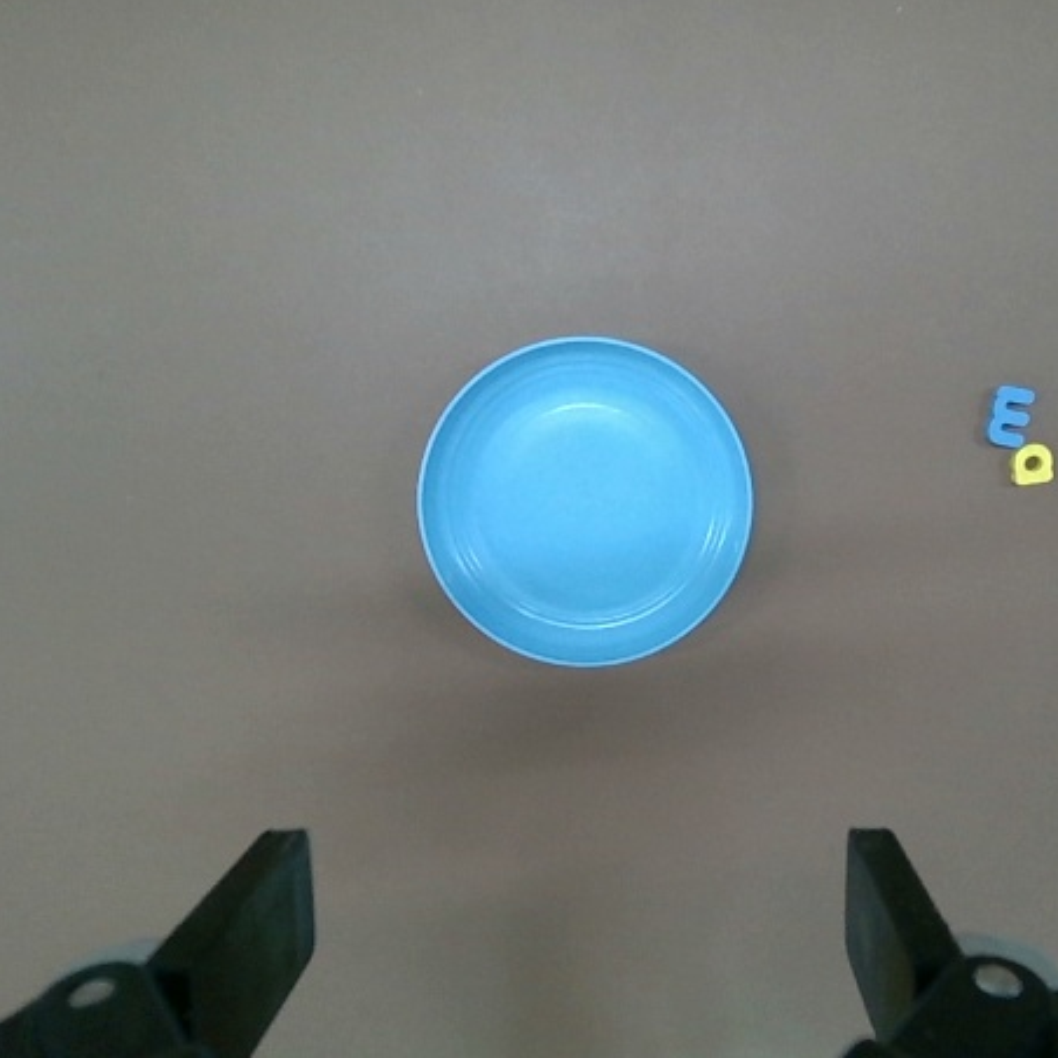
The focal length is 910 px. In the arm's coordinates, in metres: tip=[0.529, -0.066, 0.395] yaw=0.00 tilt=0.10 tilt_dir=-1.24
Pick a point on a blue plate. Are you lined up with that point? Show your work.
Blue plate: at (581, 478)
Going straight down, the gripper lands at: (600, 489)
Offset right in the image ≈ -0.011 m
Offset up in the image ≈ 0.007 m
Image right, in the arm's axes = (cos(yaw), sin(yaw)) = (cos(0.00), sin(0.00)) = (1.000, 0.000)
Image up, in the arm's axes = (-sin(yaw), cos(yaw)) = (0.000, 1.000)
Move = offset right × image right + offset up × image up = -0.011 × (1.000, 0.000) + 0.007 × (0.000, 1.000) = (-0.011, 0.007) m
New position = tip + move = (0.529, -0.066) + (-0.011, 0.007) = (0.518, -0.059) m
Length of the move = √((-0.011)² + 0.007²) = 0.013 m
Lined up (within 0.02 m)? 0.013 < 0.02, so yes
